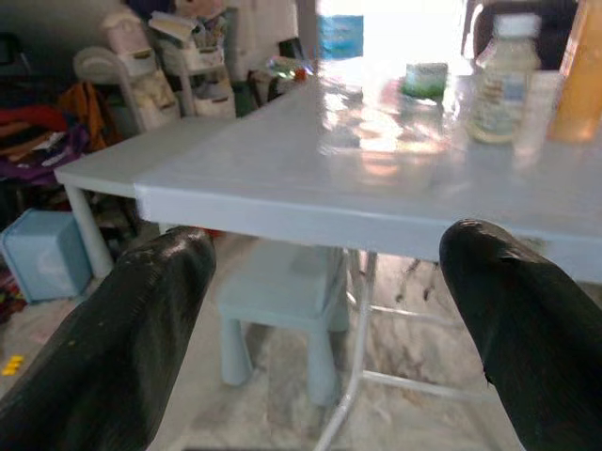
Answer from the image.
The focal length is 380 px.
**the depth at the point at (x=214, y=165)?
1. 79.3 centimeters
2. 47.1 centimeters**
2. 47.1 centimeters

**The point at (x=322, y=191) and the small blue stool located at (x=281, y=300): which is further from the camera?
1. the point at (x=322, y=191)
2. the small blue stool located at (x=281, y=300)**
2. the small blue stool located at (x=281, y=300)

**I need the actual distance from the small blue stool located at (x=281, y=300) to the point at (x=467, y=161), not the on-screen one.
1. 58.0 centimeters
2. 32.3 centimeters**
1. 58.0 centimeters

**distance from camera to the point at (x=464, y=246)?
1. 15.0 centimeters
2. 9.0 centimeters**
2. 9.0 centimeters

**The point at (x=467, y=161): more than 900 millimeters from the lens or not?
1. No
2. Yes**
1. No

